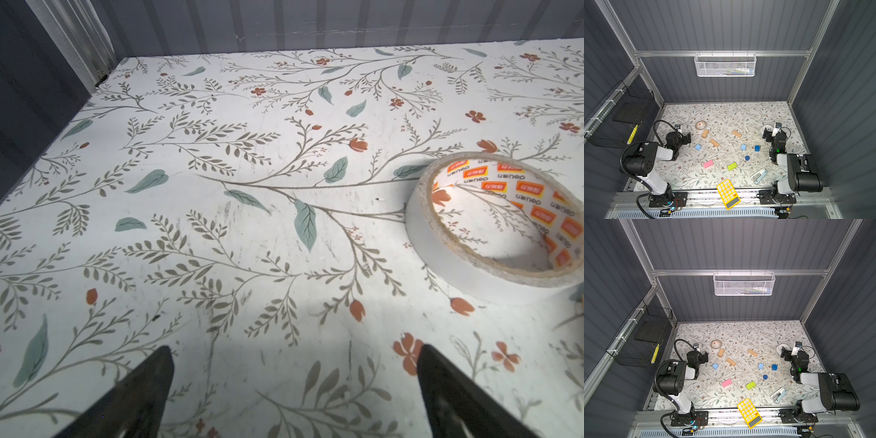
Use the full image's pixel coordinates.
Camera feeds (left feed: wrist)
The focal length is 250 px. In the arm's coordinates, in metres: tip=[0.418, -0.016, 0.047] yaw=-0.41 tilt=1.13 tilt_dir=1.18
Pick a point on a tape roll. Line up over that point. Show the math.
Tape roll: at (422, 226)
Spot straight below the gripper: (297, 376)
Offset right in the image ~ 0.076 m
Offset up in the image ~ 0.067 m
Image right, in the arm's axes = (cos(yaw), sin(yaw)) = (cos(-0.41), sin(-0.41)) = (0.917, -0.399)
Image up, in the arm's axes = (-sin(yaw), cos(yaw)) = (0.399, 0.917)
Move = offset right * image right + offset up * image up = 0.076 * (0.917, -0.399) + 0.067 * (0.399, 0.917) = (0.096, 0.031) m
New position = tip + move = (0.418, -0.016) + (0.096, 0.031) = (0.514, 0.015) m
Length of the move = sqrt(0.096**2 + 0.031**2) = 0.101 m
Lined up before the move (within 0.02 m)? 0.101 >= 0.02, so no
